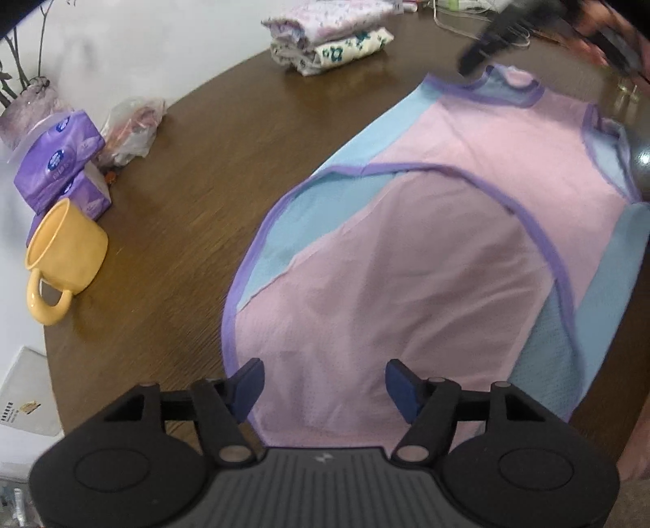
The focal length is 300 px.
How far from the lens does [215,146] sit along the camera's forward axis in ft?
1.07

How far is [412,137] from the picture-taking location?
0.838 ft

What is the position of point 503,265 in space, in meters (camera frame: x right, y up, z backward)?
(0.124, 0.019, -0.183)

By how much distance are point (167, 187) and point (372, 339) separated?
0.974 ft

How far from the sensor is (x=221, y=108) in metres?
0.38

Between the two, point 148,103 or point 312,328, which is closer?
point 312,328

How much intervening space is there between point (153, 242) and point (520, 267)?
328 mm

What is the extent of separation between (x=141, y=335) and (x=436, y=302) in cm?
23.3

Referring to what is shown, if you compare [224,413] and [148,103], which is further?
[148,103]

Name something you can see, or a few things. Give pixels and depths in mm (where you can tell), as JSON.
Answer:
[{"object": "yellow mug", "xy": [65, 260]}, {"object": "round brown table", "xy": [195, 178], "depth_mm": 301}, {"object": "plastic bag", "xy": [130, 130], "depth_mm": 352}]

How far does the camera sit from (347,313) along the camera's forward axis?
0.634ft

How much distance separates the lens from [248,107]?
0.36m

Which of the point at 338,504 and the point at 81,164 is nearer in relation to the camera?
the point at 338,504

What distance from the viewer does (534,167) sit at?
0.21 m

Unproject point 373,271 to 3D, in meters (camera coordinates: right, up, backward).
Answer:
(0.032, 0.014, -0.203)

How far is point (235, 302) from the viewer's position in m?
0.21

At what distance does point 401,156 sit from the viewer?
0.24 meters

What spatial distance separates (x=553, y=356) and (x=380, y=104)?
12.26 inches
